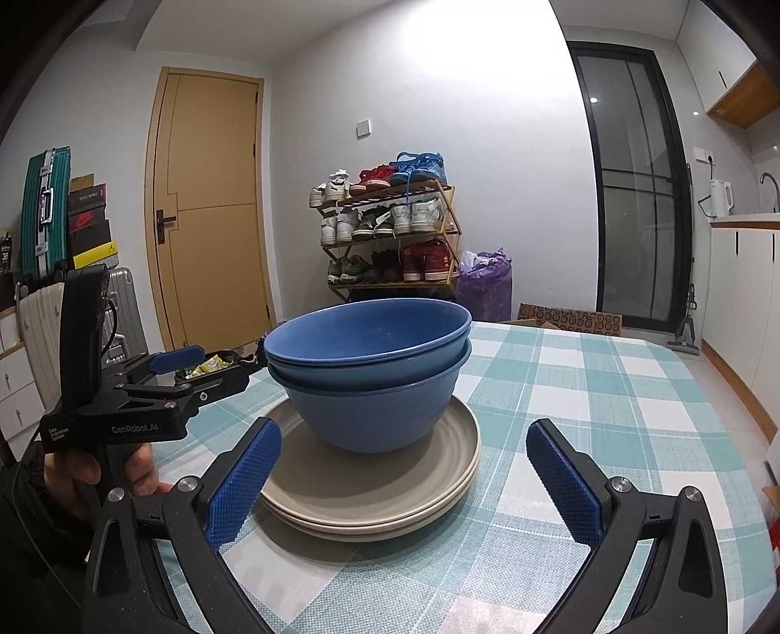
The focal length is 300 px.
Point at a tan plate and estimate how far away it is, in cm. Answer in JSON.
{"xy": [321, 483], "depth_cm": 20.8}
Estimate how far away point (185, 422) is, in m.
0.124
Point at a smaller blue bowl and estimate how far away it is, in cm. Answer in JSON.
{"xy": [394, 373], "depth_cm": 17.0}
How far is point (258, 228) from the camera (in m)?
1.956
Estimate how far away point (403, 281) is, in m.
1.314
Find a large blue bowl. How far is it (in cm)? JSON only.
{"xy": [378, 421], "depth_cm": 18.6}
